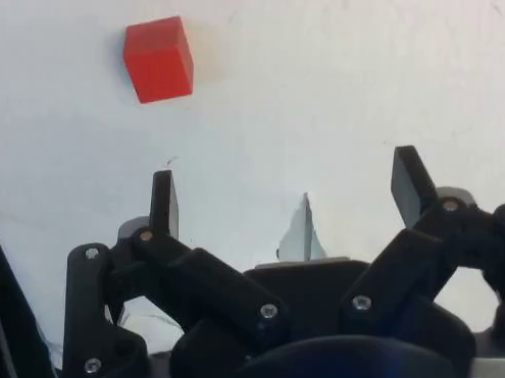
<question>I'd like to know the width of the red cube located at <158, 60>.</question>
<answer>Around 2.2 inches.</answer>
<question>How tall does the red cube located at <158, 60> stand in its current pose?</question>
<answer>Around 2.1 inches.</answer>
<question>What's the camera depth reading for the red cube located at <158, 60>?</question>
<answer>Around 20.5 inches.</answer>
